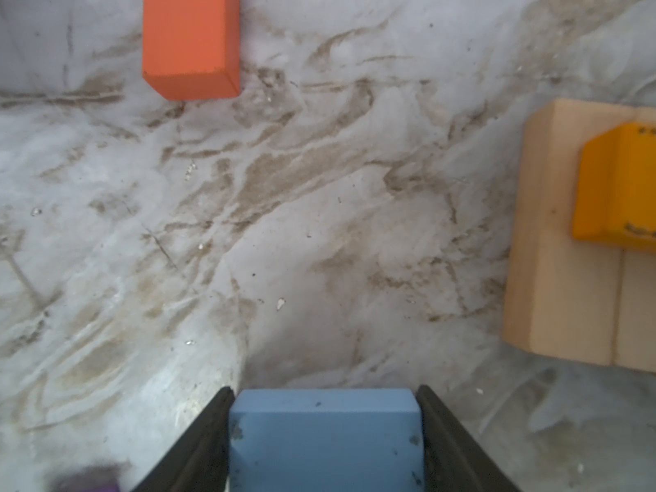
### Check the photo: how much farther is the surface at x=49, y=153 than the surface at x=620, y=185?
0.04 meters

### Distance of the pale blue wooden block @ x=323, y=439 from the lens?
0.08 meters

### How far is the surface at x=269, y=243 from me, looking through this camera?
0.10 meters

